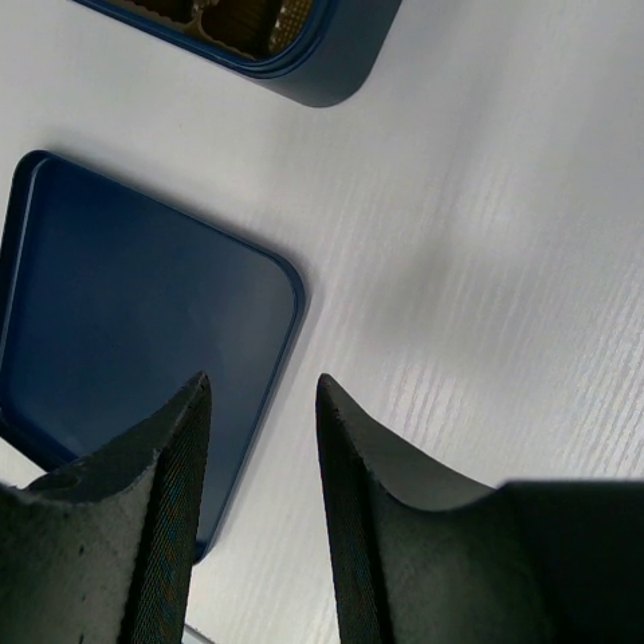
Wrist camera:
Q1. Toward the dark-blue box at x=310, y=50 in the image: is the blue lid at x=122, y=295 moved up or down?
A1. up

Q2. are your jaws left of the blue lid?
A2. No.

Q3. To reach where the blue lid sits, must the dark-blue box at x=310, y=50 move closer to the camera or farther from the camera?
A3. farther

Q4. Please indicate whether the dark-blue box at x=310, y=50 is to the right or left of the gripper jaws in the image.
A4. right

